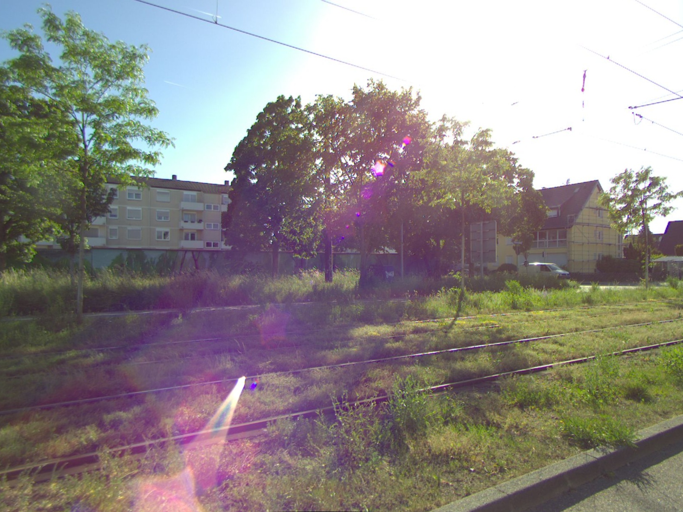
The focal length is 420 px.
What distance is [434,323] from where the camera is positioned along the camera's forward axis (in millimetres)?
10124

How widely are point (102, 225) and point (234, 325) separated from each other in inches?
2313

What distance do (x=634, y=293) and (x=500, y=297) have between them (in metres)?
7.83

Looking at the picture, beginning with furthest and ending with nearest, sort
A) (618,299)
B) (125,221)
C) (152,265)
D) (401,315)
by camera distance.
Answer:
(125,221)
(152,265)
(618,299)
(401,315)

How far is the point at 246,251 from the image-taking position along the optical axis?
24.4m

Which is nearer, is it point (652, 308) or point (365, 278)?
point (652, 308)

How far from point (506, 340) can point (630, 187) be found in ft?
58.9

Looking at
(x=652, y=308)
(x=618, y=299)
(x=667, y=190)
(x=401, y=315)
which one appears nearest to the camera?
(x=401, y=315)

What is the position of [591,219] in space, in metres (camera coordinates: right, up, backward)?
(31.19, 4.29, -53.75)

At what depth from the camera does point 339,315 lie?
11034 mm

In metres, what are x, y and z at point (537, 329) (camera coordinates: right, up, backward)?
(4.18, -1.52, -9.13)

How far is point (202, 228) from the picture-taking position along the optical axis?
64.8 meters

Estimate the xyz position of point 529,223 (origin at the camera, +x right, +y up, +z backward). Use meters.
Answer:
(16.22, 2.72, -37.05)

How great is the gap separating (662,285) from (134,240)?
6090 cm

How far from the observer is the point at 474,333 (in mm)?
8779

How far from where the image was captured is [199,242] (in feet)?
211

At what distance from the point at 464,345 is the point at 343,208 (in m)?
16.1

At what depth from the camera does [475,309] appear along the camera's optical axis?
42.3 feet

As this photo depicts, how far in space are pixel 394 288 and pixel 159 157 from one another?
1558cm

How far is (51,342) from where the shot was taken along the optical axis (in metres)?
7.38

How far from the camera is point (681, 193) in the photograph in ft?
69.2

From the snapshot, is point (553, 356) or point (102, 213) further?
point (102, 213)

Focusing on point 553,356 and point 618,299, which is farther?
point 618,299
